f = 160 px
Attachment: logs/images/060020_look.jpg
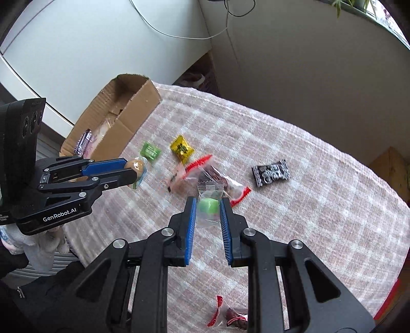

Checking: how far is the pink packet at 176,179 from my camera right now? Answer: about 214 millimeters
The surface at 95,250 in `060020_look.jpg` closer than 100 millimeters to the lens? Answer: no
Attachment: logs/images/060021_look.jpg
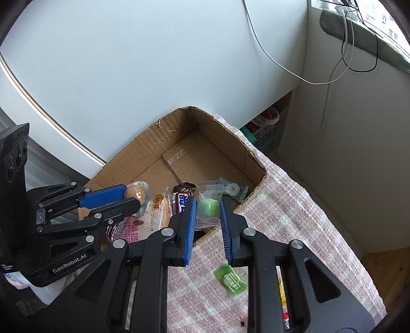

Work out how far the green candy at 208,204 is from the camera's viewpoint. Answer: about 128 millimeters
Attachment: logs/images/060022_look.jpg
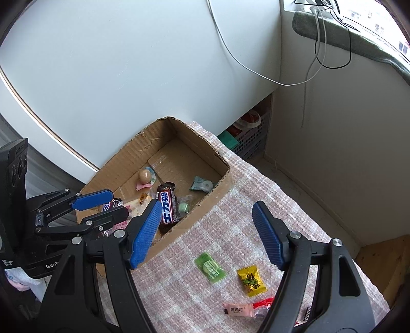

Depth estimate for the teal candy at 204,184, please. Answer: about 246 millimeters
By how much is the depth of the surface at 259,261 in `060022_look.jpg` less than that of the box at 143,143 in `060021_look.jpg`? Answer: 59 millimeters
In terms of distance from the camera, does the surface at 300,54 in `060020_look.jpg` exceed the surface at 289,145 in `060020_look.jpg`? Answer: yes
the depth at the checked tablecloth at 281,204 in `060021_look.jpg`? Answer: about 194 millimeters
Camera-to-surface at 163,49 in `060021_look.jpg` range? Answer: about 172 millimeters
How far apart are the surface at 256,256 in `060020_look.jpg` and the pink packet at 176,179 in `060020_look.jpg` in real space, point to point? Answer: about 168 millimeters
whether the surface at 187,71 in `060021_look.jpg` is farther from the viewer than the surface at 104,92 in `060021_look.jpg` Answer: yes
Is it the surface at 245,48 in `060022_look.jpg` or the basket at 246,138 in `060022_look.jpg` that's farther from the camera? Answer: the basket at 246,138 in `060022_look.jpg`
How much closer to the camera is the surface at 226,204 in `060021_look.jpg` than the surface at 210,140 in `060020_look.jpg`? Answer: 140 millimeters
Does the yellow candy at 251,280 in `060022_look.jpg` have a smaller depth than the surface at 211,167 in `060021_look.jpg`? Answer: yes
